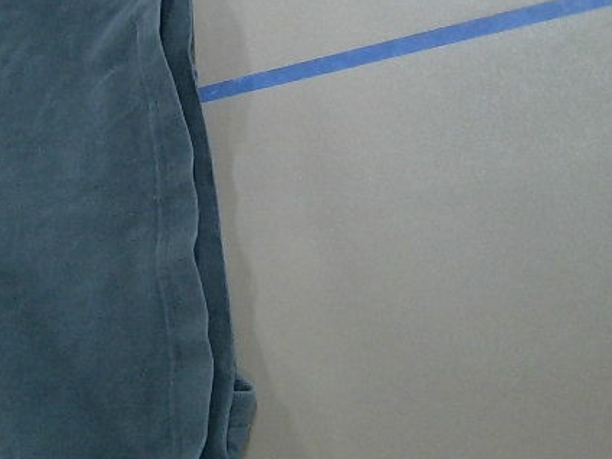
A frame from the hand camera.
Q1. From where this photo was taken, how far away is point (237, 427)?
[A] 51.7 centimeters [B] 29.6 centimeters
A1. [B]

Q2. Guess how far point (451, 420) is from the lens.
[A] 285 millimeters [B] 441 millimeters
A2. [A]

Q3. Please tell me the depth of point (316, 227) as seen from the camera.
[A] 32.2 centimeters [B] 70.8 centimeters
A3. [A]

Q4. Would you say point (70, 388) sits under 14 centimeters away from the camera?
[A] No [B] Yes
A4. [A]

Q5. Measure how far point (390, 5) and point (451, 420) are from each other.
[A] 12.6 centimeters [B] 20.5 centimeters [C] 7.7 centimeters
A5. [B]

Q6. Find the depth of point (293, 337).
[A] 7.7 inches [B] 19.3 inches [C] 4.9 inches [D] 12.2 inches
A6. [D]

